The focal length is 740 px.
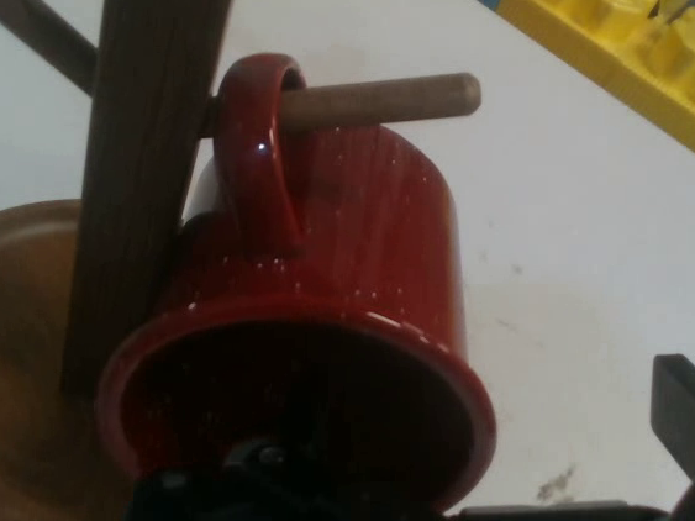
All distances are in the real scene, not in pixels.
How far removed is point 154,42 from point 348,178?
6.2cm

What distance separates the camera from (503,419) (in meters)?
0.319

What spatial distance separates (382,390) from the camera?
216 mm

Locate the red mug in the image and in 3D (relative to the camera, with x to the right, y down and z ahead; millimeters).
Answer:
[326,300], at (-4, 9, 158)

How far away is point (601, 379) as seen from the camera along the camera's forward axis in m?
0.353

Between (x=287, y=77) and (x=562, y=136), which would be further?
(x=562, y=136)

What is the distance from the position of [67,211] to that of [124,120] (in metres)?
0.135

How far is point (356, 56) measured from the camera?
1.499 ft

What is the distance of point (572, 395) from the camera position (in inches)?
13.38

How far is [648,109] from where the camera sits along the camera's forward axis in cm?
77.0

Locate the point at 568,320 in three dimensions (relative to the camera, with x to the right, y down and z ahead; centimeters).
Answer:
(10.9, 3.0, 37.0)

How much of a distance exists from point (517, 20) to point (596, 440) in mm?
581

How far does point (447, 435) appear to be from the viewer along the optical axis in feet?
0.648

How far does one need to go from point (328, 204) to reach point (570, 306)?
9.10 inches

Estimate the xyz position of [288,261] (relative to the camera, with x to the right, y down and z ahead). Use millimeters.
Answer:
(-13, 0, 166)

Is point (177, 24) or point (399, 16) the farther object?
point (399, 16)

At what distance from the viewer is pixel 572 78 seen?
1.728 feet

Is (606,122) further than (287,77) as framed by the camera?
Yes
